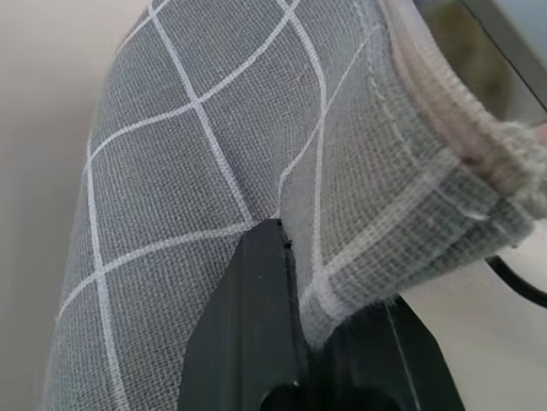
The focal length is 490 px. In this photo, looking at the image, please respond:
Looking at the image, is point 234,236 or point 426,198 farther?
point 234,236

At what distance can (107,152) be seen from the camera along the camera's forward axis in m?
0.121

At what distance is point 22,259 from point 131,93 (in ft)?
0.169

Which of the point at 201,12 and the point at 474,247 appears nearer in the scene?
the point at 474,247

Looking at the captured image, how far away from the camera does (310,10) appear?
0.101 metres

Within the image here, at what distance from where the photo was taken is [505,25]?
0.308 feet

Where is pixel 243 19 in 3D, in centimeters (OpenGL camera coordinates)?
(-0.7, 4.6, -11.9)

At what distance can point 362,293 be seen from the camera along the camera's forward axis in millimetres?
62

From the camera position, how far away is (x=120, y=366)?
82 millimetres

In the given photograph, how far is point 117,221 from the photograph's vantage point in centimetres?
10.3

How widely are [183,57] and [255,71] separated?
26mm

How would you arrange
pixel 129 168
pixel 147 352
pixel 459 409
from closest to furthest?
pixel 459 409
pixel 147 352
pixel 129 168

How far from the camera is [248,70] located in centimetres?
11.3

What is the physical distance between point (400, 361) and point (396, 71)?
36 mm

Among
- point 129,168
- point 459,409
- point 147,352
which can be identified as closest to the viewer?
point 459,409

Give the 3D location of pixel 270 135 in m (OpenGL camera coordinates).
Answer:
(-0.001, 0.015, -0.103)

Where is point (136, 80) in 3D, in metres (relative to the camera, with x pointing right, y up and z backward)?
(-0.038, 0.035, -0.132)

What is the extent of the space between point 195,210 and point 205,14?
5.8cm

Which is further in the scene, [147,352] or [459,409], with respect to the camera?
[147,352]

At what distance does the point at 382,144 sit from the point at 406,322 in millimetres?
23

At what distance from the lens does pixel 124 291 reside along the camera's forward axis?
0.091 meters

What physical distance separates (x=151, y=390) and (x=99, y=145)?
7.2 cm

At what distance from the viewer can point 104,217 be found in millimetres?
107
